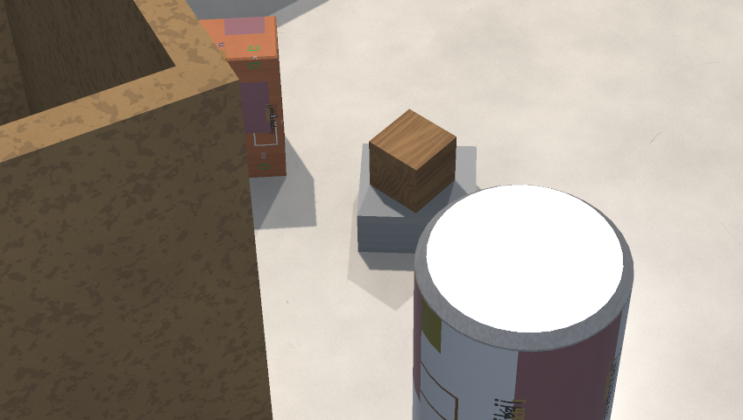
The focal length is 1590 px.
> I need the actual distance from the spot at (518, 417) to the cube at (412, 160), not the on-screen one.
14.8 centimetres.
> Kindly provide the distance between the spot at (584, 245) and the can at (519, 308).
3.6 centimetres.
> What is the depth value of the spot at (374, 169)?
66.9 centimetres.
> Out of the can at (519, 308) and the cube at (412, 160), which is closer in?
The can.
> Distance from camera: which is greater, the spot at (102, 225) or the spot at (325, 350)?
The spot at (325, 350).
